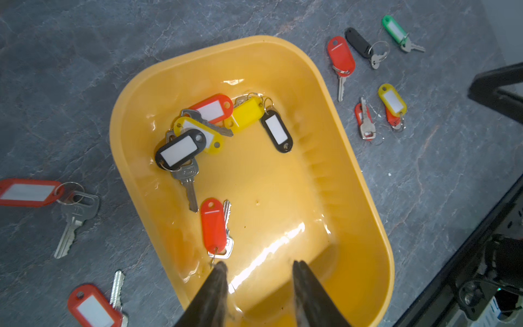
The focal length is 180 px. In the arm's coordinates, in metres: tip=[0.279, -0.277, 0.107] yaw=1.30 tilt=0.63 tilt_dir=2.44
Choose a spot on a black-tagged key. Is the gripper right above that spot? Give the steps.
Black-tagged key: pixel (180, 150)
Spot straight below the gripper: (232, 226)
Gap right in the image ≈ -0.051 m
Gap up in the image ≈ 0.071 m
Image right, in the arm's axes = (cos(yaw), sin(yaw)) = (cos(1.30), sin(1.30)) = (0.267, 0.964)
Image up, in the arm's axes = (-sin(yaw), cos(yaw)) = (-0.964, 0.267)
Move = gap right · image right + gap up · image up = -0.051 · (0.267, 0.964) + 0.071 · (-0.964, 0.267) = (-0.082, -0.030) m
Target = tip + move = (0.279, -0.277) + (-0.082, -0.030) = (0.197, -0.307) m
Distance to move = √((-0.082)² + (-0.030)²) = 0.087 m
Lined up (within 0.02 m)? 0.087 ≥ 0.02, so no
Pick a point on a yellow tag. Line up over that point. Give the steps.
Yellow tag: pixel (395, 103)
Spot straight below the gripper: (232, 226)
Gap right in the image ≈ 0.226 m
Gap up in the image ≈ 0.145 m
Image right, in the arm's axes = (cos(yaw), sin(yaw)) = (cos(1.30), sin(1.30)) = (0.267, 0.964)
Image up, in the arm's axes = (-sin(yaw), cos(yaw)) = (-0.964, 0.267)
Move = gap right · image right + gap up · image up = 0.226 · (0.267, 0.964) + 0.145 · (-0.964, 0.267) = (-0.079, 0.257) m
Target = tip + move = (0.279, -0.277) + (-0.079, 0.257) = (0.200, -0.020) m
Distance to move = √((-0.079)² + 0.257²) = 0.269 m
Already lined up (within 0.02 m)? 0.269 ≥ 0.02, so no
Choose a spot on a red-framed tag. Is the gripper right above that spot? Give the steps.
Red-framed tag: pixel (90, 307)
Spot straight below the gripper: (232, 226)
Gap right in the image ≈ -0.119 m
Gap up in the image ≈ -0.055 m
Image right, in the arm's axes = (cos(yaw), sin(yaw)) = (cos(1.30), sin(1.30)) = (0.267, 0.964)
Image up, in the arm's axes = (-sin(yaw), cos(yaw)) = (-0.964, 0.267)
Move = gap right · image right + gap up · image up = -0.119 · (0.267, 0.964) + (-0.055) · (-0.964, 0.267) = (0.021, -0.129) m
Target = tip + move = (0.279, -0.277) + (0.021, -0.129) = (0.300, -0.406) m
Distance to move = √(0.021² + (-0.129)²) = 0.131 m
Lined up (within 0.02 m)? 0.131 ≥ 0.02, so no
